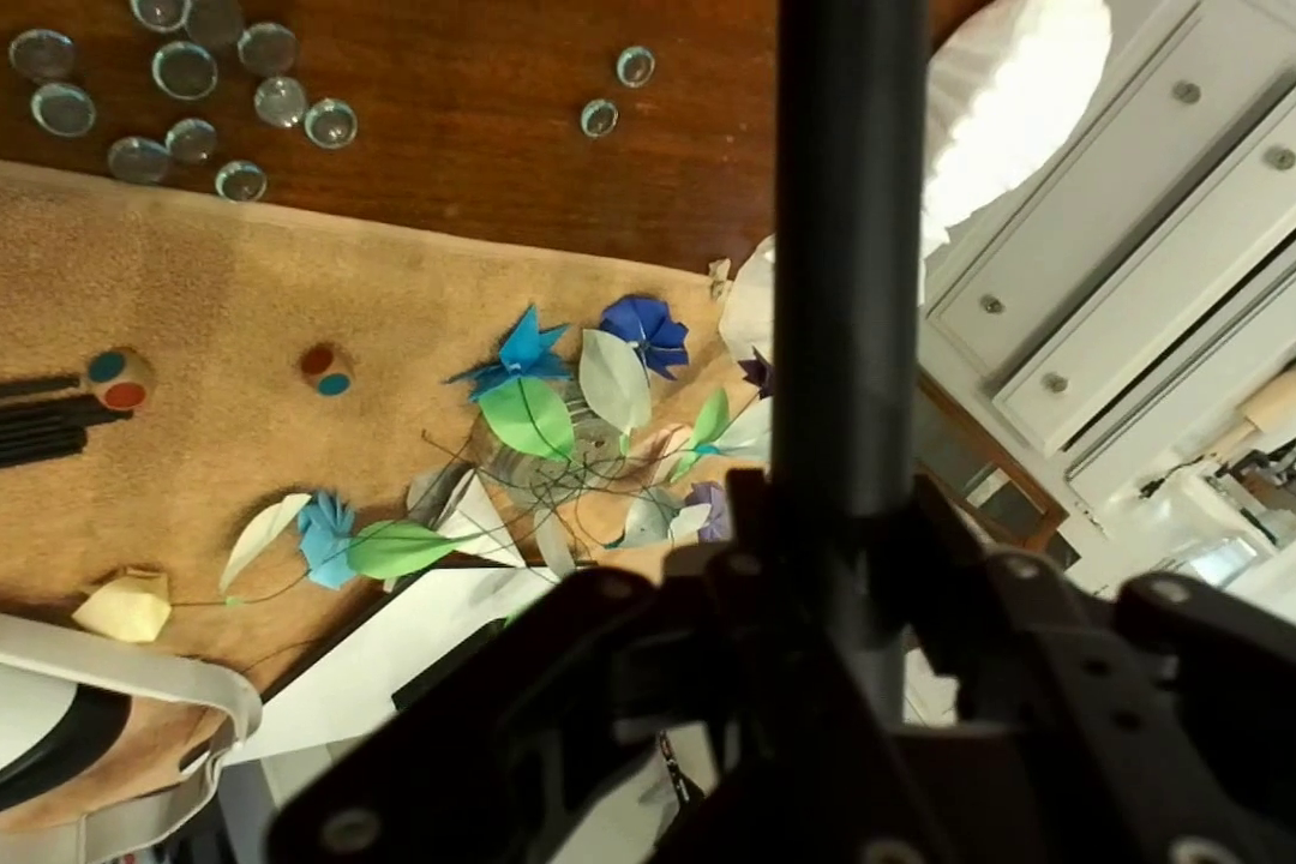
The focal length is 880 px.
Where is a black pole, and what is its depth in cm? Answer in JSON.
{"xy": [849, 40], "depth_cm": 12.2}
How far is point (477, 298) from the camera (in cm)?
47.4
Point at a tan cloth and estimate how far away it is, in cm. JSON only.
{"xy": [54, 265], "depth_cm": 34.0}
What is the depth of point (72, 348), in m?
0.37
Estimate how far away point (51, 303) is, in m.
0.35
